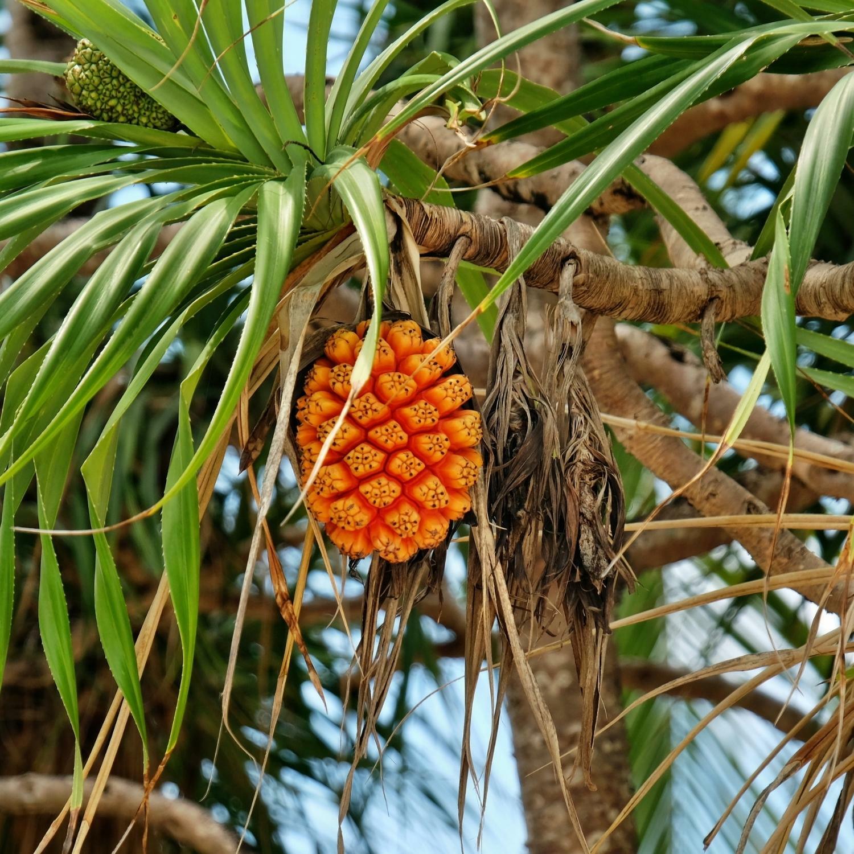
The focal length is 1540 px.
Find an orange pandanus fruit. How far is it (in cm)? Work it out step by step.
Pixel: (389, 443)
Edge pixels: (387, 324), (392, 561)
Size in pixels = √((392 - 387)² + (561 - 324)²) = 237 px
Real size ≈ 19.6 cm
Distance from the camera = focal length · real size / size in pixels = 1540 · 19.6 / 237 = 127.4 cm
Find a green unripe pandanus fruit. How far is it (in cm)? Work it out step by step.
Pixel: (111, 91)
Edge pixels: (68, 61), (169, 130)
Size in pixels = √((169 - 68)² + (130 - 61)²) = 122 px
Real size ≈ 11.5 cm
Distance from the camera = focal length · real size / size in pixels = 1540 · 11.5 / 122 = 145.2 cm
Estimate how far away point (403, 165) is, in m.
1.665
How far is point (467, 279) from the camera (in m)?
1.739
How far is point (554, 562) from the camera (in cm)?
135.1
